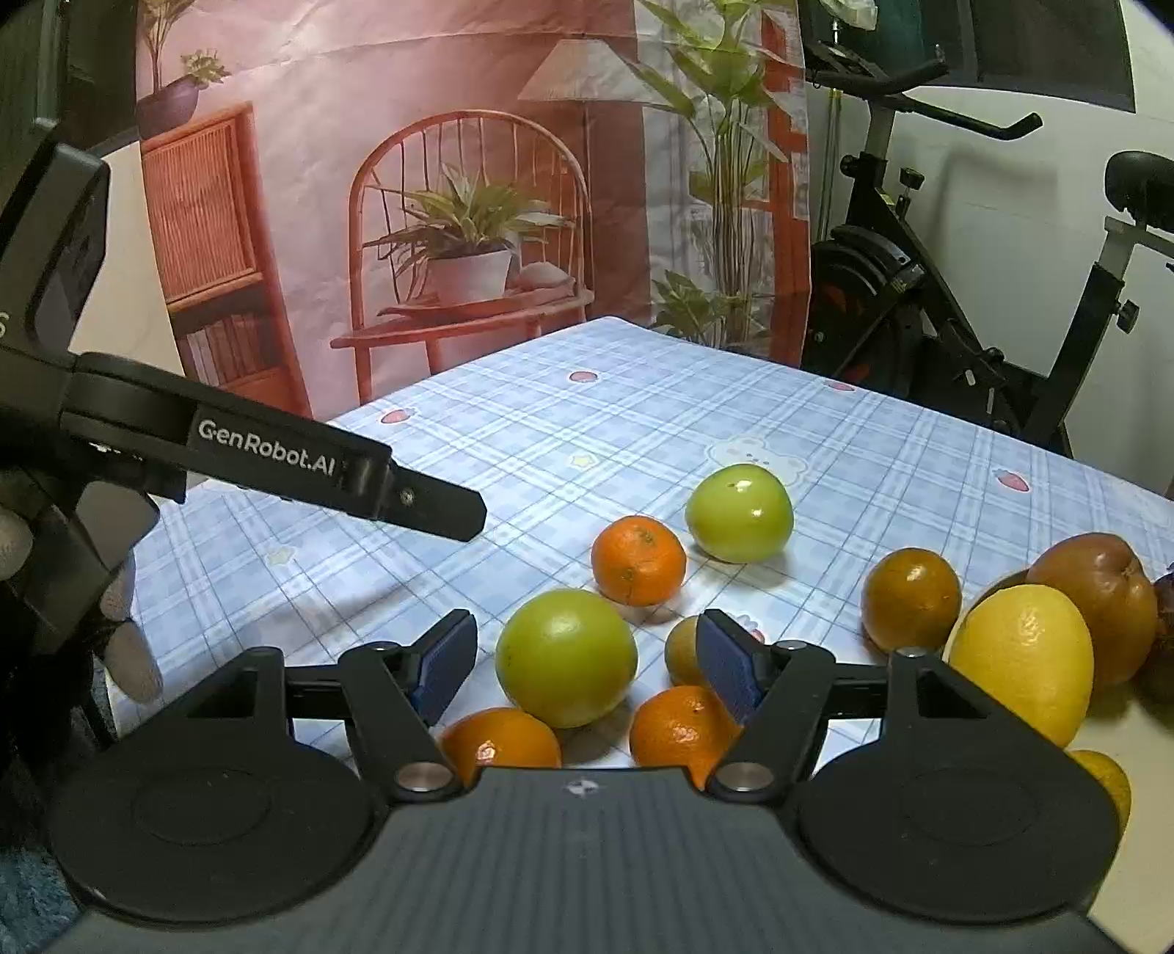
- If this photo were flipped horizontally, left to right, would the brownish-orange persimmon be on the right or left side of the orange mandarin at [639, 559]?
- left
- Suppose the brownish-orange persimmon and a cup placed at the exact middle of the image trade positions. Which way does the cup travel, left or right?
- right
